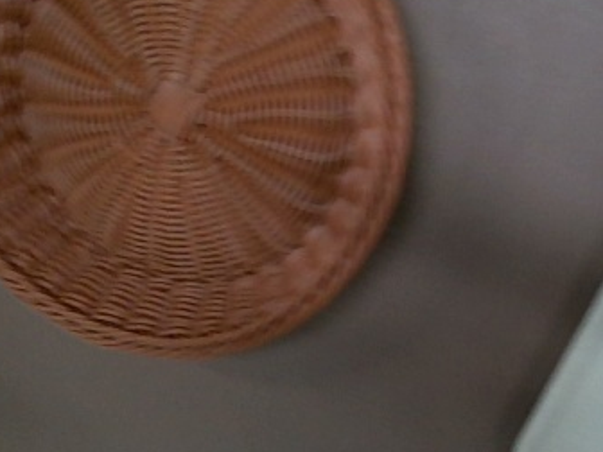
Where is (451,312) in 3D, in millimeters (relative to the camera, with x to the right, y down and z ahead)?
(94, 54, 424)

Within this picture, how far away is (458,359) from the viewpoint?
1.405 ft

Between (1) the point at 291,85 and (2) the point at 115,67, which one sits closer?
(1) the point at 291,85

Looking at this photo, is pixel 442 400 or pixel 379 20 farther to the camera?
pixel 442 400

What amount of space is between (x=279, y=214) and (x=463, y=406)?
0.556 ft

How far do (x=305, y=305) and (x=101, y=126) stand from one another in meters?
0.175

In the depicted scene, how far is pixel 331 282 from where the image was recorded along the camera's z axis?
39.0 centimetres

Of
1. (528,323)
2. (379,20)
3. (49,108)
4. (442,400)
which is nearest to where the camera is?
(379,20)

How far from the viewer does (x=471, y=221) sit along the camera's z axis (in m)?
0.410

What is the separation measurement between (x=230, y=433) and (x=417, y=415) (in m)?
0.134

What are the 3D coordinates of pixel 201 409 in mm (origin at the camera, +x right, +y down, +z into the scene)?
(-68, 128, 493)

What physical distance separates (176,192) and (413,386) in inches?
7.61

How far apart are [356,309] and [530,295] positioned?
0.110 metres

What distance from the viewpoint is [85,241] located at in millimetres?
480

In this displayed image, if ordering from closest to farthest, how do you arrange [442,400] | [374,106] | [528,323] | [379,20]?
[379,20], [374,106], [528,323], [442,400]

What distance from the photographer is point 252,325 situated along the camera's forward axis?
1.329 feet

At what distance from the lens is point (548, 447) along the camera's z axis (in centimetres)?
41.3

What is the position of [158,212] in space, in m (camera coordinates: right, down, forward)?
(-0.087, -0.008, 0.456)

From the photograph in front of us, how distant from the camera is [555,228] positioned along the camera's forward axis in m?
0.395

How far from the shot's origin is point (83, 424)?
52.7 centimetres

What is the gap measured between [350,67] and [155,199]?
0.491 ft

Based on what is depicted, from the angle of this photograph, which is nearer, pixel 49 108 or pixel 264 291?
pixel 264 291

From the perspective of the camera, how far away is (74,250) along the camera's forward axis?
1.553 feet
